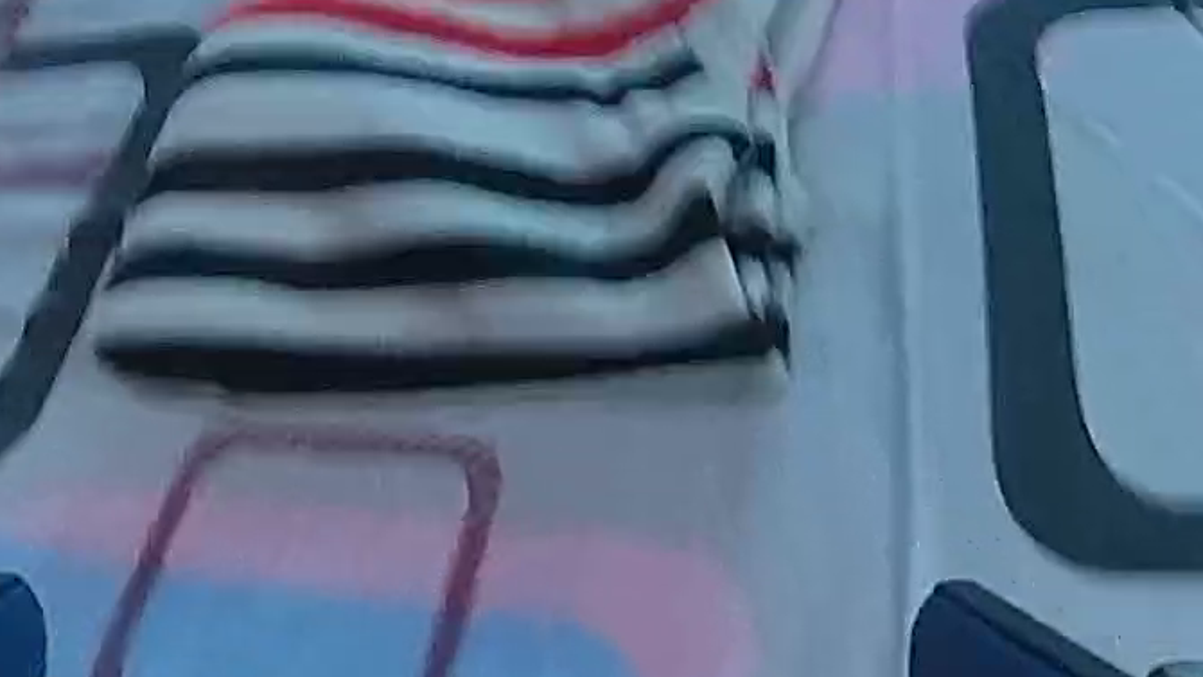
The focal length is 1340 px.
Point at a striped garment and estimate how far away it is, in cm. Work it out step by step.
Pixel: (482, 114)
Opposite edges: (171, 116), (787, 116)
Apparent size = 787 − 171 = 616 px
Physical size ≈ 21.4 cm
Depth = focal length × physical size / apparent size = 1340 × 21.4 / 616 = 46.6 cm
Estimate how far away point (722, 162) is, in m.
0.400
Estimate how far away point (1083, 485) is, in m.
0.333
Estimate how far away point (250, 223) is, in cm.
43.9
